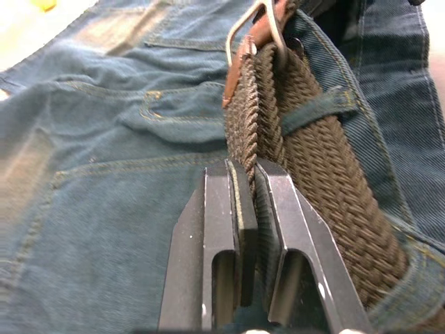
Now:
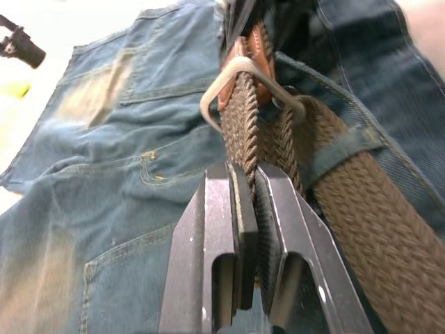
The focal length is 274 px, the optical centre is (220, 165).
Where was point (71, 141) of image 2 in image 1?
[83, 61]
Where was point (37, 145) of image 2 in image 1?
[46, 58]
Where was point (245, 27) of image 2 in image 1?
out of view
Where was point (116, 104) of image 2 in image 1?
[140, 42]
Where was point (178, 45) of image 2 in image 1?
[216, 8]
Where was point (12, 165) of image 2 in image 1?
[14, 68]
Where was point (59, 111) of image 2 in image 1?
[79, 34]
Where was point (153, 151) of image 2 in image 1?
[159, 91]
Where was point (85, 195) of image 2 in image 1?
[79, 111]
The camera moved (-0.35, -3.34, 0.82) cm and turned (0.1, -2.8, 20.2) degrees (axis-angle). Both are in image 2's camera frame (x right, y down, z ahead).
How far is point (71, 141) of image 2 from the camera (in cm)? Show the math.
Same point in image 1: (83, 61)
Lens distortion: small
Corrected for the turn = (83, 61) rotated by (-0.1, 2.8, -20.2) degrees = (73, 114)
Disparity in y = 114 - 141 = -27 px
Pixels from centre = 114 - 165 = -51 px
Depth = (focal length · move down - pixels from centre · move ahead) / disparity = (274 · (-3.34) - (-51) · 0.82) / (-27) = (-915.16 - (-41.82)) / (-27) = -873.34 / (-27) = 32.3 cm
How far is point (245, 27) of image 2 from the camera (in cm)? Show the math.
Same point in image 1: out of view, so can't triangulate
Depth ≈ 13.9 cm
